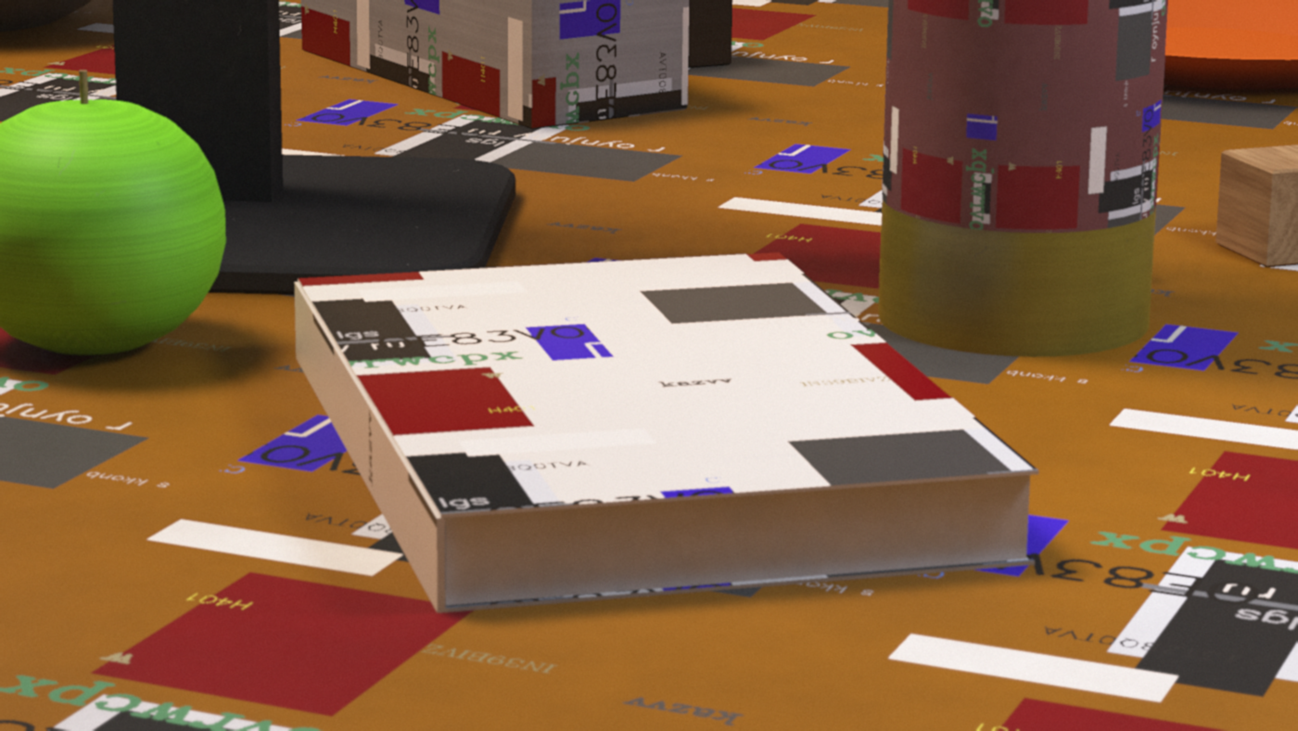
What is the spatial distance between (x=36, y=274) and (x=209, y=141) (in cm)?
19.8

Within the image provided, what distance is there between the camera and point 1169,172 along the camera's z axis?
126.4cm

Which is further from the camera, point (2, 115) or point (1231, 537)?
point (2, 115)

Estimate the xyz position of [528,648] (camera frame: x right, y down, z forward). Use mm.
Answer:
(-29, 67, 768)

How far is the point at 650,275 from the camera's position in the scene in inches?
39.46

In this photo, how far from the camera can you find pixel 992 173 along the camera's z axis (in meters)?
0.997

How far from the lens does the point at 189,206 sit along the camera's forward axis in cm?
97.7

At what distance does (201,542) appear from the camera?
838mm

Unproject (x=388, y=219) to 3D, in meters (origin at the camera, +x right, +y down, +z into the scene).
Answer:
(-0.091, -0.051, 1.133)

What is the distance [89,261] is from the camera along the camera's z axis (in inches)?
37.83

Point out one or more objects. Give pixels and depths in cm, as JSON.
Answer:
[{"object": "book", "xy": [648, 432], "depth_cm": 84.8}]

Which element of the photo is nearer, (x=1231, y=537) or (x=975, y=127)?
(x=1231, y=537)

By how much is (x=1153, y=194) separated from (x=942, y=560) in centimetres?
24.3

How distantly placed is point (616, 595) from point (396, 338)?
0.524 ft

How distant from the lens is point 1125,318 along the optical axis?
1.023 metres

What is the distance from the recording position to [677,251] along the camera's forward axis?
1134 mm

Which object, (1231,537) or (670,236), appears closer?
(1231,537)

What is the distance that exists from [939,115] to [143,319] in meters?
0.253
